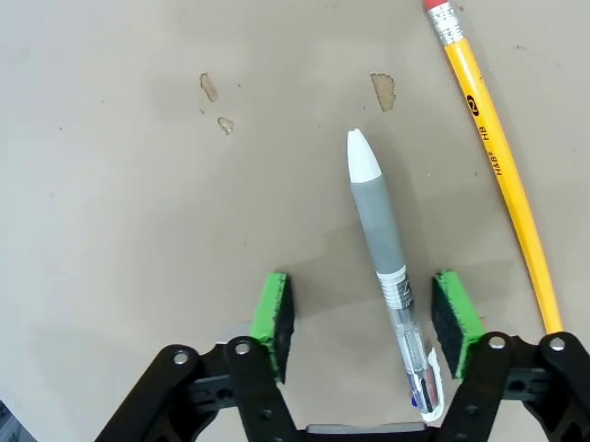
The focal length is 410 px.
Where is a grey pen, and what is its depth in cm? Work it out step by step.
Position in the image: (369, 191)
Endpoints: (376, 274), (405, 267)
Apparent span = √((405 − 376)² + (274 − 267)²) = 30 px
Physical span ≈ 1.0 cm
Depth = focal length × physical span / apparent span = 410 × 1.0 / 30 = 13.7 cm
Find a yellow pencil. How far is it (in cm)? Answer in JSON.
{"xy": [445, 19], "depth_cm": 11.4}
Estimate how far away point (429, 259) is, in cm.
14.6
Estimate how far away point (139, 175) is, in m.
0.140
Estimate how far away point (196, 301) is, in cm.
15.7
